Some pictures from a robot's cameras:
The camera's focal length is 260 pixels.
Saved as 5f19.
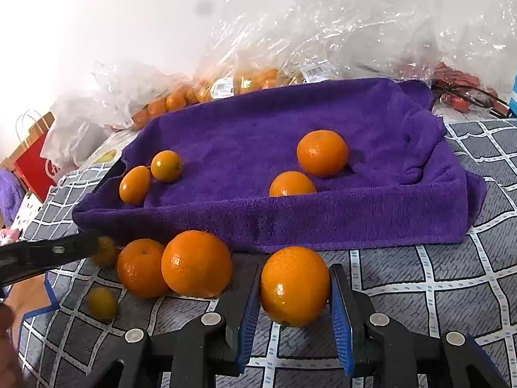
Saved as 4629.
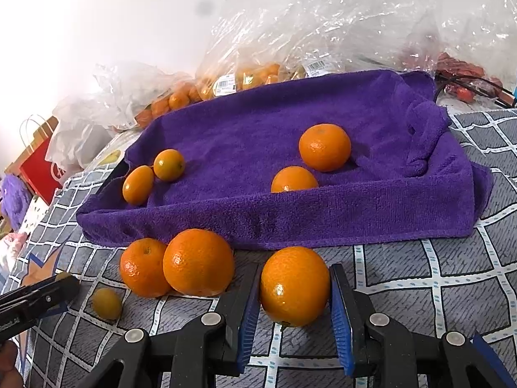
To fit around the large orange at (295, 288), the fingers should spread 1.1 in.
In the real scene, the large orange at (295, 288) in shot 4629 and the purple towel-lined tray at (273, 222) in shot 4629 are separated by 2.4 in, point to point.
